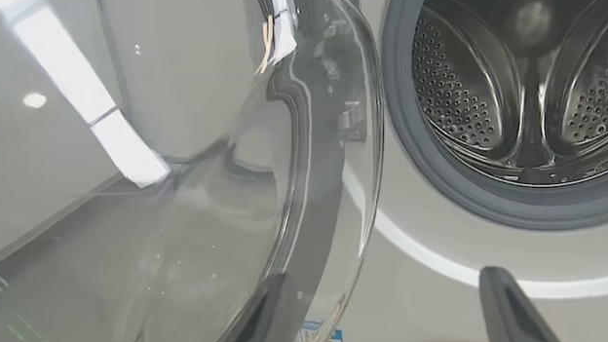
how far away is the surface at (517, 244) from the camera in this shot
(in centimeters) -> 47.6 centimeters.
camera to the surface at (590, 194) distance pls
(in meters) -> 0.439 meters.
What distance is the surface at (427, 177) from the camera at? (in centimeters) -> 48.4 centimeters.
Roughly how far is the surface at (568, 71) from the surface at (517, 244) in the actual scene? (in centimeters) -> 32.4 centimeters.
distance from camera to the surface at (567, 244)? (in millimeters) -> 458 millimeters.
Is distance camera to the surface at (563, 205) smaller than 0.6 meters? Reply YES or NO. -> YES.
